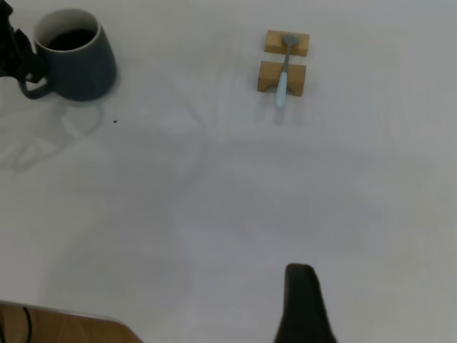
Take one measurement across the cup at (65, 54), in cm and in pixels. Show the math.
Actual size ~ 9.0 cm
Endpoints: (36, 53), (113, 56)
Apparent size = sqrt((113 - 36)**2 + (56 - 53)**2) = 77 px
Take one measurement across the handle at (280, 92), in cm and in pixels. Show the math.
Actual size ~ 5.0 cm
Endpoints: (279, 109), (283, 72)
Apparent size = sqrt((283 - 279)**2 + (109 - 72)**2) = 37 px
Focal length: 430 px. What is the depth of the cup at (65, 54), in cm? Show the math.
Distance = focal length * actual size / apparent size = 430 * 9.0 / 77 = 50.3 cm
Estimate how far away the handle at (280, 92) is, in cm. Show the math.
Distance = focal length * actual size / apparent size = 430 * 5.0 / 37 = 58.1 cm
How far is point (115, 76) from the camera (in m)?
0.58
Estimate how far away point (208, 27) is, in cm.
65.0
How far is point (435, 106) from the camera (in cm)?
58.2
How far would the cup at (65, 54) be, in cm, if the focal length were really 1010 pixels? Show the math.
Distance = focal length * actual size / apparent size = 1010 * 9.0 / 77 = 118.1 cm
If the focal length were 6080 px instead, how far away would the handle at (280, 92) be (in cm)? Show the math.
Distance = focal length * actual size / apparent size = 6080 * 5.0 / 37 = 821.6 cm
